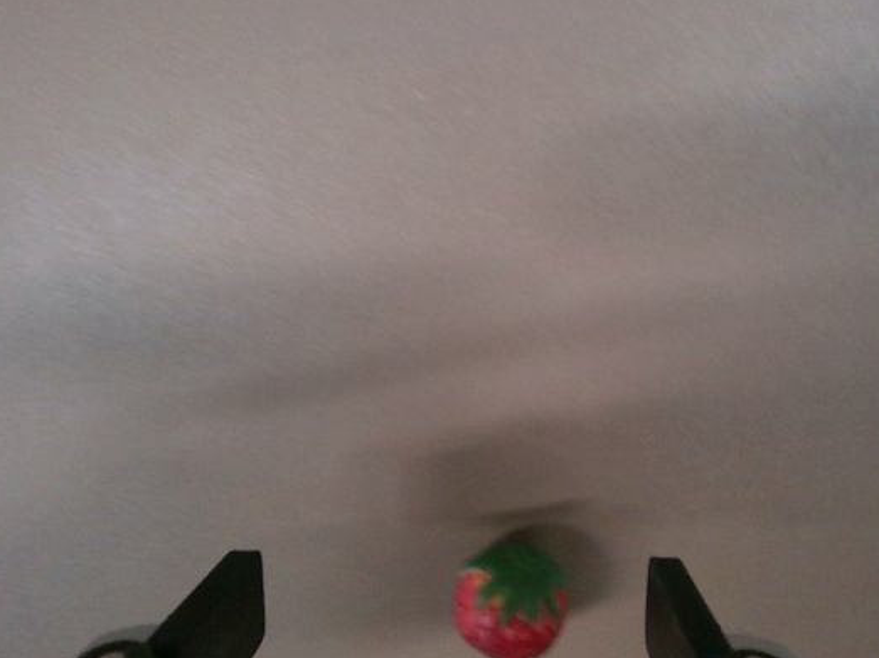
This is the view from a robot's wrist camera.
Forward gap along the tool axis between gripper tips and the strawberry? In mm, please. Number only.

11

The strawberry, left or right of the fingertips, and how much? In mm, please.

right: 15

